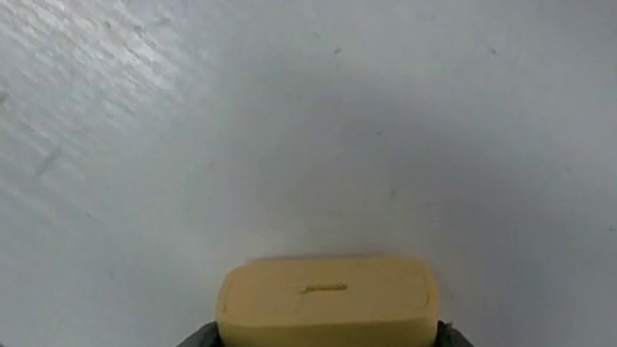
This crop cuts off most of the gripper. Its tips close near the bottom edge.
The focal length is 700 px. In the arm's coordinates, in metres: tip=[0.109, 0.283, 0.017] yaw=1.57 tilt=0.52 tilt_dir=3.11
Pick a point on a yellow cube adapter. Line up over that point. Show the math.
Yellow cube adapter: pixel (328, 335)
Going straight down, the gripper lands at: (330, 343)
Gap right in the picture: about 0.000 m
Gap up in the picture: about 0.011 m
Picture right, in the arm's axes = (cos(yaw), sin(yaw)) = (cos(1.57), sin(1.57)) = (0.001, 1.000)
Picture up, in the arm's axes = (-sin(yaw), cos(yaw)) = (-1.000, 0.001)
Move = gap right * picture right + gap up * picture up = 0.000 * (0.001, 1.000) + 0.011 * (-1.000, 0.001) = (-0.011, 0.000) m
Goal = tip + move = (0.109, 0.283) + (-0.011, 0.000) = (0.098, 0.283) m
Distance to move = sqrt((-0.011)^2 + 0.000^2) = 0.011 m
Lined up before the move (within 0.02 m)? 0.011 < 0.02, so yes
